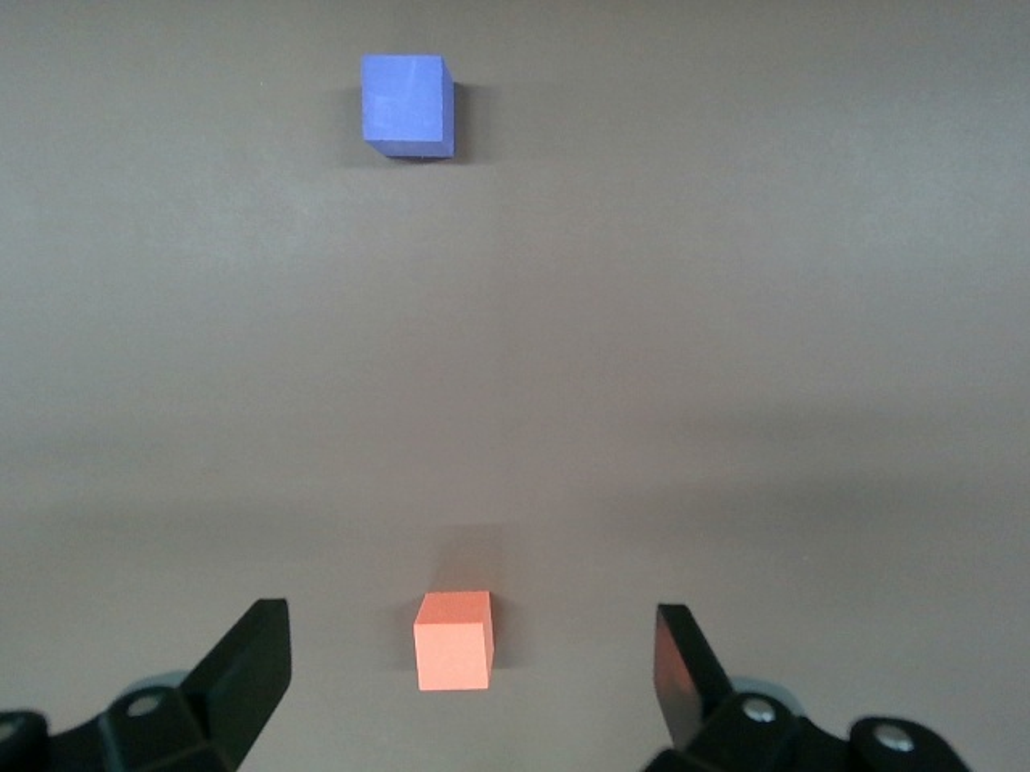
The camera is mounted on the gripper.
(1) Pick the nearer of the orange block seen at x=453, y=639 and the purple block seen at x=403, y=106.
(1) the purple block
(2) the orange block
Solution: 1
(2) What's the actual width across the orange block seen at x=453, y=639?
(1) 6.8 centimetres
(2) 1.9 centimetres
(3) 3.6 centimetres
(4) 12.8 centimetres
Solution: 1
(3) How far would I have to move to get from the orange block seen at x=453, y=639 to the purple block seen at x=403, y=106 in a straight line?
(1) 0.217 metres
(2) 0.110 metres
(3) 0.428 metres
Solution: 3
